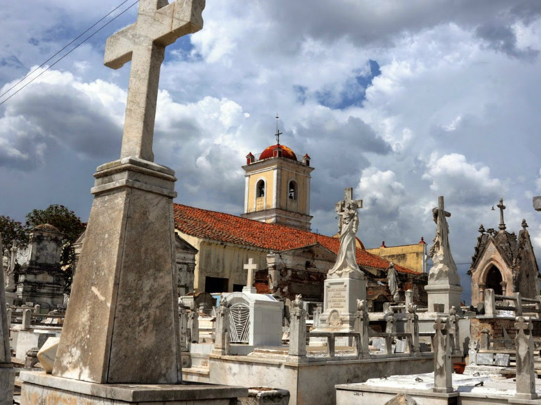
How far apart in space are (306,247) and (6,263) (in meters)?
16.3

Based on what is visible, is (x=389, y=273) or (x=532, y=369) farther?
(x=389, y=273)

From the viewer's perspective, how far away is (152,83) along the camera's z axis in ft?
14.7

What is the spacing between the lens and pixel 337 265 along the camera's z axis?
17.1m

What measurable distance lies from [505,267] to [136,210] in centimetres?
2992

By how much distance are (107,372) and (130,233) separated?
955 millimetres

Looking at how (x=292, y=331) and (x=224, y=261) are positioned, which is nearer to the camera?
(x=292, y=331)

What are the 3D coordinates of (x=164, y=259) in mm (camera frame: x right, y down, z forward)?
(-777, 418, 4156)

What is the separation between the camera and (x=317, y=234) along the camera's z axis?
45.2 meters

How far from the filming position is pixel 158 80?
4.53 metres

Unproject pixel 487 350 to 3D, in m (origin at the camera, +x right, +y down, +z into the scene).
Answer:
(5.60, 3.82, 14.69)

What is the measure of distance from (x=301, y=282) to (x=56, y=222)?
64.3ft

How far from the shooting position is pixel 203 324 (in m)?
19.5

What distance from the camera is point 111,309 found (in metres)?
3.82

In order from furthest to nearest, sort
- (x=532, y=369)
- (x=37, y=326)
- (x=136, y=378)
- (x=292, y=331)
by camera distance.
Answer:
(x=37, y=326) → (x=292, y=331) → (x=532, y=369) → (x=136, y=378)

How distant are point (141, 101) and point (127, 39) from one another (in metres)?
0.72

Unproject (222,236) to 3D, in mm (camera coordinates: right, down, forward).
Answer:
(-2825, 1990, 33359)

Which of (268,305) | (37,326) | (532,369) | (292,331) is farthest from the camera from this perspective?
(37,326)

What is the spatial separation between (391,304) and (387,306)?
381 cm

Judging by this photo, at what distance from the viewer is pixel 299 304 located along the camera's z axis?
1156 centimetres

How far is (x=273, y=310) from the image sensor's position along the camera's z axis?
15360 mm

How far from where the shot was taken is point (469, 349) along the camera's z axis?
49.7 ft

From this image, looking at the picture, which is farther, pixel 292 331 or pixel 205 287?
pixel 205 287
